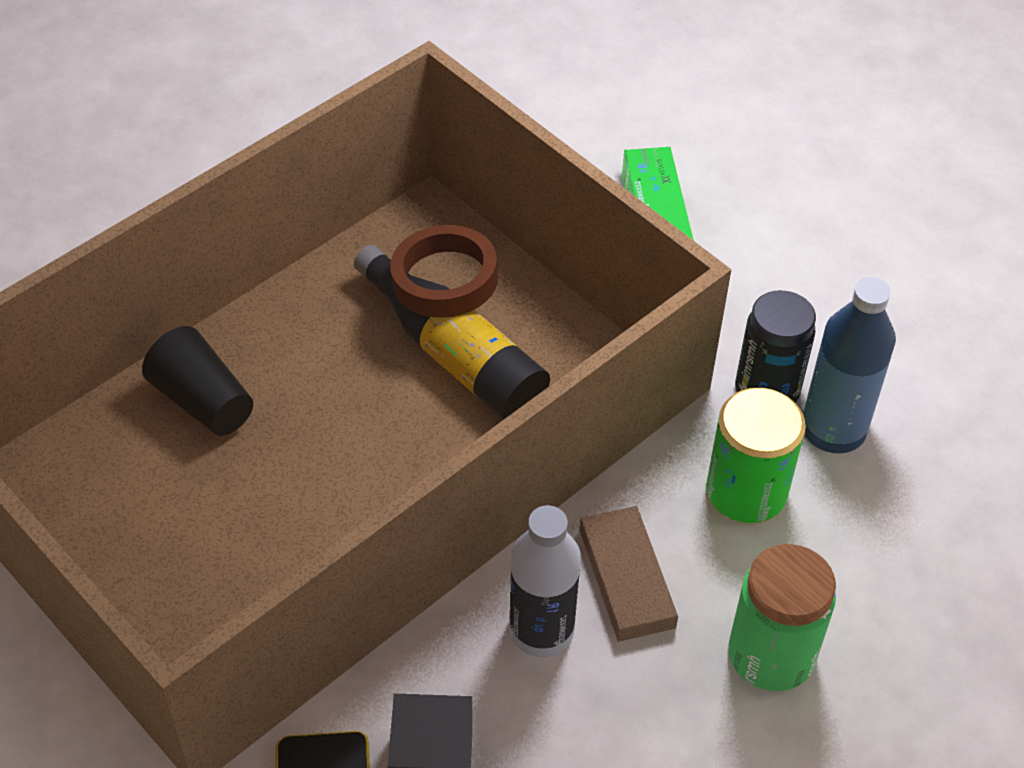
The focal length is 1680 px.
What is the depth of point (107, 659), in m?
1.317
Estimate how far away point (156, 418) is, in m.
1.557
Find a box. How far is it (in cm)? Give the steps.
Position in the image: (628, 573)
Edge pixels: (598, 583), (657, 563)
Apparent span = √((657 − 598)² + (583 − 563)²) = 62 px
True span ≈ 5.5 cm
Depth = focal length × true span ÷ apparent span = 1680 × 5.5 ÷ 62 = 149.0 cm
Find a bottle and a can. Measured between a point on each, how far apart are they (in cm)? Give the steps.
Bottle: at (544, 585), depth ≈ 132.2 cm
Can: at (754, 455), depth ≈ 141.5 cm
Difference in the image plane ≈ 20.4 cm
Depth difference = 141.5 − 132.2 = 9.3 cm
Total distance = √(difference in the image plane² + depth difference²) = √(20.4² + 9.3²) = 22.4 cm
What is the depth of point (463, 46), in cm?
188.4
